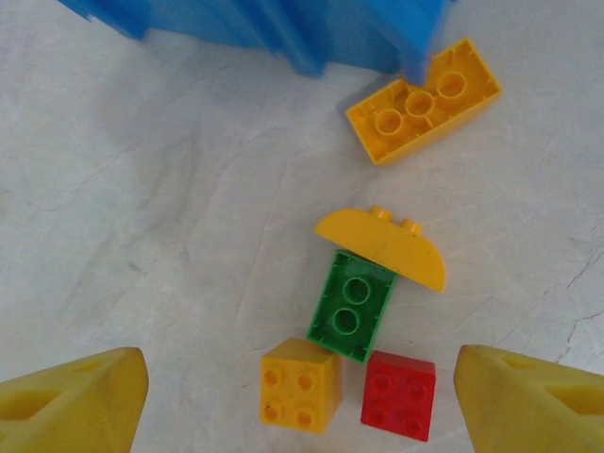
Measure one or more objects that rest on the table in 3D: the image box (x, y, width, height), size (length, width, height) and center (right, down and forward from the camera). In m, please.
- yellow toy brick: [260, 338, 82, 95]; [0.033, 0.033, 0.042]; [0.002, 0.077, 0.186] m
- red toy brick: [361, 351, 75, 91]; [0.033, 0.031, 0.022]; [0.048, 0.080, 0.181] m
- yellow toy brick: [346, 38, 156, 127]; [0.064, 0.034, 0.025]; [0.059, -0.057, 0.183] m

